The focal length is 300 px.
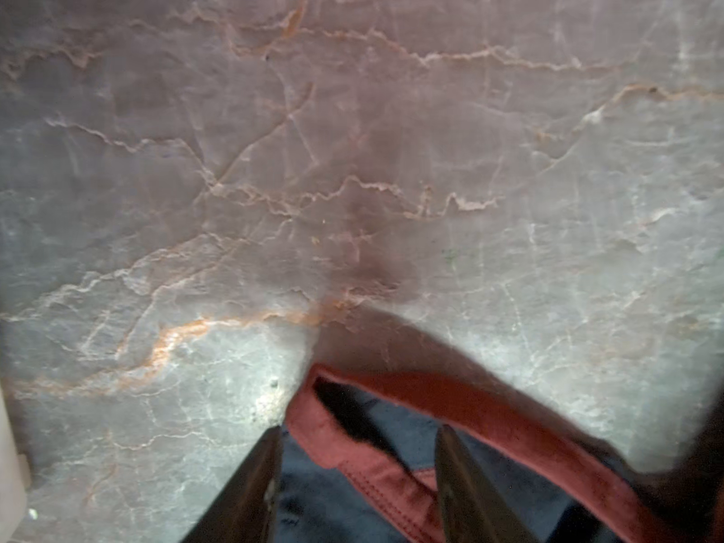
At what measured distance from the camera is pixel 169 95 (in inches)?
3.82

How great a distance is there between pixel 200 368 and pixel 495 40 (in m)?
0.148

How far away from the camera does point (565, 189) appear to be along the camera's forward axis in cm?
9.9

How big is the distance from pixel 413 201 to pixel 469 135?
26mm

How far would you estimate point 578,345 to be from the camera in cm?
11.2

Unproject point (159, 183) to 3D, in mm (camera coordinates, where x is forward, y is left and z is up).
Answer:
(104, 70, 28)

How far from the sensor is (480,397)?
11.8 cm

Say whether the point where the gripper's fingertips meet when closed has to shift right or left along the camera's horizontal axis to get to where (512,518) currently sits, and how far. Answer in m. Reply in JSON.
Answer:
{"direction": "right", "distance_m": 0.030}

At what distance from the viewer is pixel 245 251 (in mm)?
109

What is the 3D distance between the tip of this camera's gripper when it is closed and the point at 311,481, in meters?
0.049

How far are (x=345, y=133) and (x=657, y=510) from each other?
19.0cm

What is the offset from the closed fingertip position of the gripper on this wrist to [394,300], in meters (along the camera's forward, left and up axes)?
(0.015, -0.013, 0.040)

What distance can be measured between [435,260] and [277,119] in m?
0.069

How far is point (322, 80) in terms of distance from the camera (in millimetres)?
94

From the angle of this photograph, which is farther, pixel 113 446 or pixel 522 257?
pixel 113 446

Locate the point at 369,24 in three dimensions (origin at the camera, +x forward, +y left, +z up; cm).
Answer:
(9.0, -0.2, 6.9)

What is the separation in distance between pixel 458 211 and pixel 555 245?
0.035 metres

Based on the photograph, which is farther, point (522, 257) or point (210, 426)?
point (210, 426)

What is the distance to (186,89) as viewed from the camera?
96 mm

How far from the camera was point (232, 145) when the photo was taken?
100 mm

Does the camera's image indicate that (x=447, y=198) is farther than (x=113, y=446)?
No

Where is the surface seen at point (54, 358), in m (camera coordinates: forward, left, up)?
(0.123, 0.126, -0.033)

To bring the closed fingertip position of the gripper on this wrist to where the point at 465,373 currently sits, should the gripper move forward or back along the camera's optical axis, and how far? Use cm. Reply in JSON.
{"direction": "forward", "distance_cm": 2.2}

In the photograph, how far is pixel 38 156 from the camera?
10.4cm

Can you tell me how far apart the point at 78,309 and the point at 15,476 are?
7.5cm
